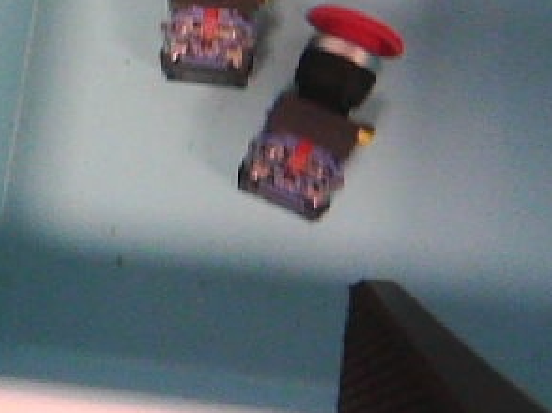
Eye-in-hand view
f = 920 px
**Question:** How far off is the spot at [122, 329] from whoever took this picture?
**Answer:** ~13.9 in

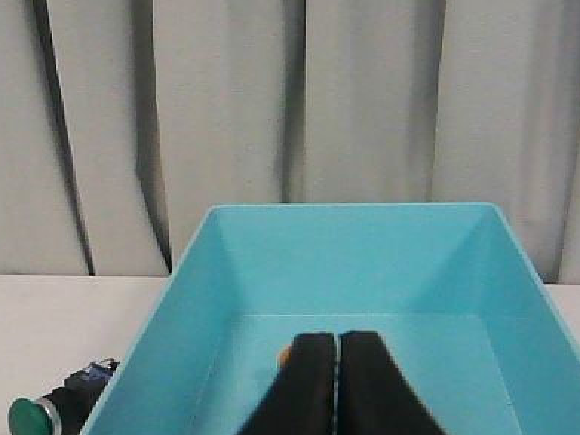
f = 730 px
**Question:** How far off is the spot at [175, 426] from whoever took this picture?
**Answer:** ~18.2 in

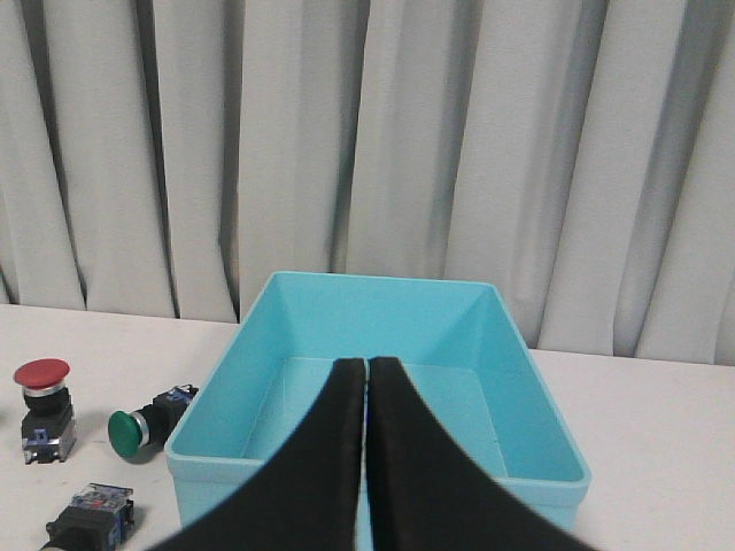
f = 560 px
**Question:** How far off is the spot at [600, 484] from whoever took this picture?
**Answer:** ~18.3 in

